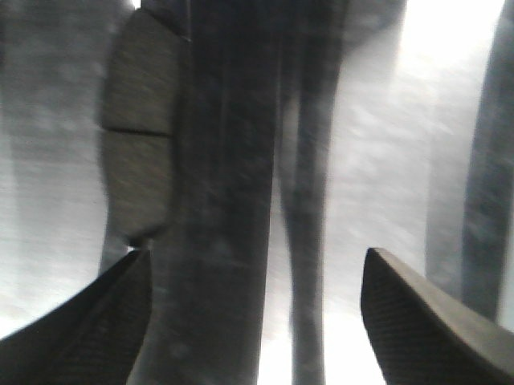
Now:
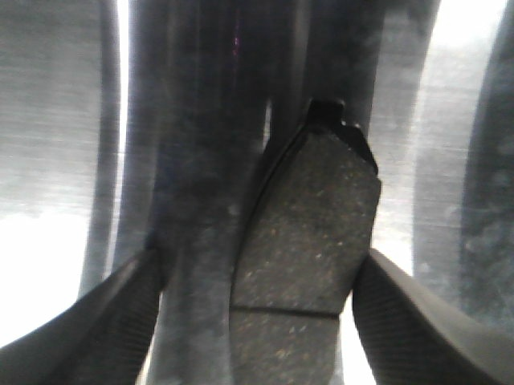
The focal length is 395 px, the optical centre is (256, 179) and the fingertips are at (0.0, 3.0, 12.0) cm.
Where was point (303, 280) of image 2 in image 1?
[139, 107]
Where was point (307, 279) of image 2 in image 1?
[141, 106]
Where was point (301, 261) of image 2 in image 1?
[135, 93]
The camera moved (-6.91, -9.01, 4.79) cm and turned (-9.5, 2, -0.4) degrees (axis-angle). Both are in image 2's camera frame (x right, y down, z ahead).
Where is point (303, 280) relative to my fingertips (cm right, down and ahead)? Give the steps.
Match in image 1: (139, 107)
Lens distortion: small
Corrected for the turn = (139, 107) rotated by (9.5, -2, 0.4) degrees = (119, 34)
Parallax in y = 34 - 280 = -246 px
Pixels from centre = 34 - 179 = -145 px
Depth = (focal length * move down - pixels from centre * move ahead) / parallax = (395 * (-9.01) - (-145) * 4.79) / (-246) = (-3558.95 - (-694.55)) / (-246) = -2864.4 / (-246) = 11.6 cm
Right of the camera = (x - centre x) * depth / focal length = (303 - 256) * 11.6 / 395 = 1.4 cm
Down from the camera = (y - centre y) * depth / focal length = (280 - 179) * 11.6 / 395 = 3.0 cm
From the fingertips = (right, down, depth) - fingertips = (1.4, 3.0, 11.6) - (0.0, 3.0, 12.0) = (1.4, 0.0, -0.4) cm
Would closing now pinch that exact spot? yes
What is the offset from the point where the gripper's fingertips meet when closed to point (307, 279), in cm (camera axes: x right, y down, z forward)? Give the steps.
Match in image 1: (141, 106)
Lens distortion: small
Corrected for the turn = (141, 106) rotated by (9.5, -2, 0.4) degrees = (121, 33)
Parallax in y = 33 - 279 = -246 px
Pixels from centre = 33 - 179 = -146 px
Depth = (focal length * move down - pixels from centre * move ahead) / parallax = (395 * (-9.01) - (-146) * 4.79) / (-246) = (-3558.95 - (-699.34)) / (-246) = -2859.61 / (-246) = 11.6 cm
Right of the camera = (x - centre x) * depth / focal length = (307 - 256) * 11.6 / 395 = 1.5 cm
Down from the camera = (y - centre y) * depth / focal length = (279 - 179) * 11.6 / 395 = 2.9 cm
From the fingertips = (right, down, depth) - fingertips = (1.5, 2.9, 11.6) - (0.0, 3.0, 12.0) = (1.5, -0.1, -0.4) cm
Would closing now pinch that exact spot? yes
